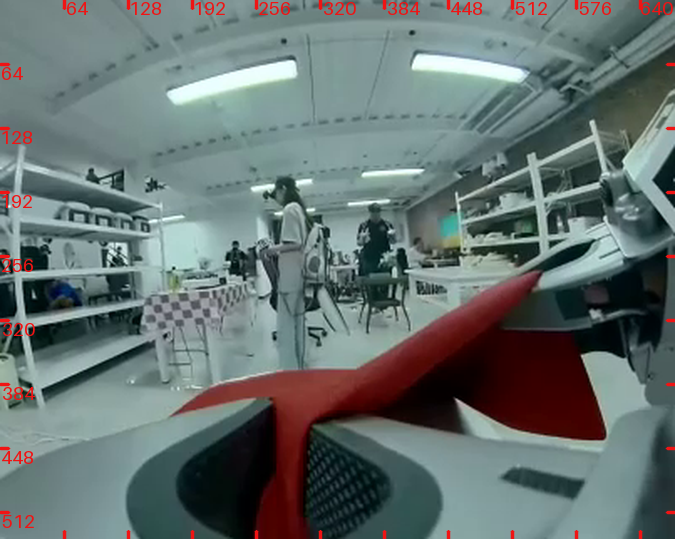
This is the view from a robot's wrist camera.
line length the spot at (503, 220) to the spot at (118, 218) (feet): 18.3
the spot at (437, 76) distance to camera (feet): 8.5
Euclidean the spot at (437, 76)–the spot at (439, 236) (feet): 10.4
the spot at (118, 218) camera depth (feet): 6.9
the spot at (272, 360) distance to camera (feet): 7.7
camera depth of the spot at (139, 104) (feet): 6.6
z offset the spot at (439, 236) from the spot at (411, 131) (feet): 5.0
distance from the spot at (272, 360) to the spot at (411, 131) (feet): 12.3
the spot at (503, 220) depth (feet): 13.5
